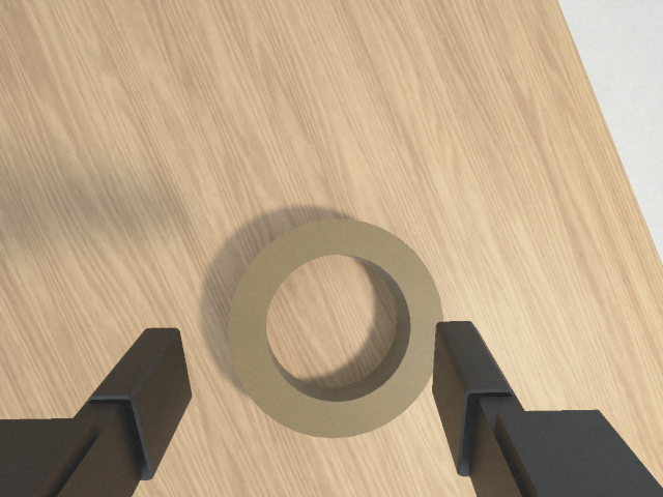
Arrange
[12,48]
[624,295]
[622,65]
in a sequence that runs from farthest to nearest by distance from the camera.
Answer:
[622,65] > [624,295] > [12,48]

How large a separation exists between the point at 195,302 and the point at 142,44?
143 millimetres

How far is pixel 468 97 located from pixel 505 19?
0.057 m

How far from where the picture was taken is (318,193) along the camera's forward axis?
0.237 meters

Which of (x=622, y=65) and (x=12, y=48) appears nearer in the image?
(x=12, y=48)

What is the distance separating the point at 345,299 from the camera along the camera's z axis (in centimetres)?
23.8

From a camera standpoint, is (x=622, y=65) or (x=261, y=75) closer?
(x=261, y=75)

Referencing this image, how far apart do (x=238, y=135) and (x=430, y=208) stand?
0.391 ft

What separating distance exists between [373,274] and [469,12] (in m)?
0.172

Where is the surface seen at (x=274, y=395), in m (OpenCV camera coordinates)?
(-0.029, 0.073, 0.207)

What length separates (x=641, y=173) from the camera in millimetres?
987

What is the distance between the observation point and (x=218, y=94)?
0.230m

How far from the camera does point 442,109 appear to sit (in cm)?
25.0

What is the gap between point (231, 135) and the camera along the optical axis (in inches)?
9.06

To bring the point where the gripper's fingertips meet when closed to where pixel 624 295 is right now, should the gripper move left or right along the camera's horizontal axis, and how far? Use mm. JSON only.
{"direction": "right", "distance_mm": 195}

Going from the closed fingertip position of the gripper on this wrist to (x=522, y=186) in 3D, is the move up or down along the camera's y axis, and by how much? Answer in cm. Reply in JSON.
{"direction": "up", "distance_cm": 6.9}

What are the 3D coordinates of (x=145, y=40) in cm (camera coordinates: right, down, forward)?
(-10.1, -11.3, 22.4)

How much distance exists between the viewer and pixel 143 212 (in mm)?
222

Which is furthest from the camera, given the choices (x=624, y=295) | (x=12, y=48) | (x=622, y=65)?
(x=622, y=65)

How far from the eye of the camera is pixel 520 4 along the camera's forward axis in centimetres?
26.0

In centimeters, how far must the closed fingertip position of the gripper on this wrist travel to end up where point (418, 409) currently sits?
15.9

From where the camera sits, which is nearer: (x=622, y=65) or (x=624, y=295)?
(x=624, y=295)

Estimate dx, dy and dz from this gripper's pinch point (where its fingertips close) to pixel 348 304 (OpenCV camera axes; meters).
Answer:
(0.016, 0.002, 0.128)

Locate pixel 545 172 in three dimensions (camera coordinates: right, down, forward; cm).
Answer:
(13.5, -4.8, 26.0)

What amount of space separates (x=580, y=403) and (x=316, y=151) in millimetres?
227

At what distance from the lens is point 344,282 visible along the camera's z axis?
0.782 ft

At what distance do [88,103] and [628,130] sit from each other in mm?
1152
